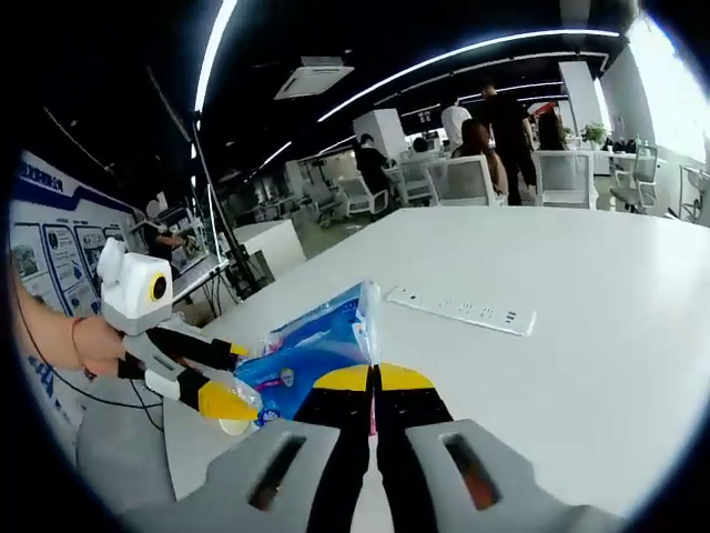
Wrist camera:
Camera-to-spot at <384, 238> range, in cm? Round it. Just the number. 84
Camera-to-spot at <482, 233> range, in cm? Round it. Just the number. 62
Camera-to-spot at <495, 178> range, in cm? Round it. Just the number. 141
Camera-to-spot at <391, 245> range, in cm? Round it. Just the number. 75
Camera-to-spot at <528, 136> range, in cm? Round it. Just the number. 184
